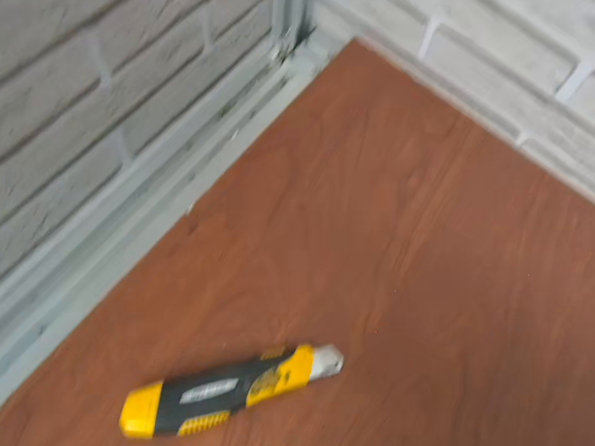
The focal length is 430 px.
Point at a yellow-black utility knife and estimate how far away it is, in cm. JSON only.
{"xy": [184, 405], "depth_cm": 29.9}
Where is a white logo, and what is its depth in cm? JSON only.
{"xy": [218, 387], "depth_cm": 30.9}
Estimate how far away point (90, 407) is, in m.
0.30
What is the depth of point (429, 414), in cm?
36.0
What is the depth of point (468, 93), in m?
0.49
